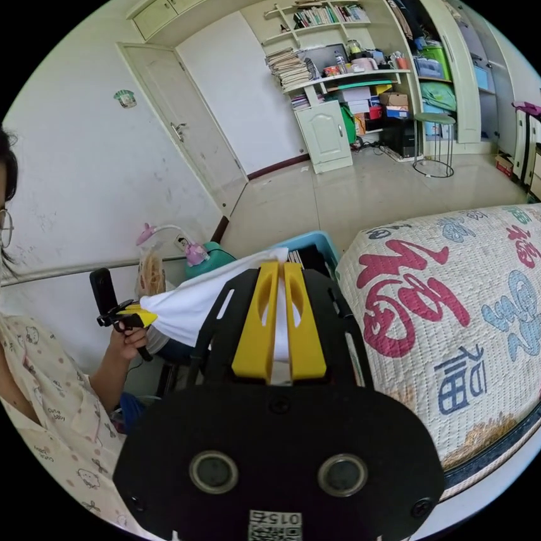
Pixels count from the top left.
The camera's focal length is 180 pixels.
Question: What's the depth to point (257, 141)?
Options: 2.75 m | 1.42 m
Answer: 2.75 m

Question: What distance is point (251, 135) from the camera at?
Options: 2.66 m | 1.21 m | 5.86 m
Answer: 2.66 m

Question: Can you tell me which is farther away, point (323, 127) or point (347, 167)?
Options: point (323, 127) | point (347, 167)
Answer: point (347, 167)

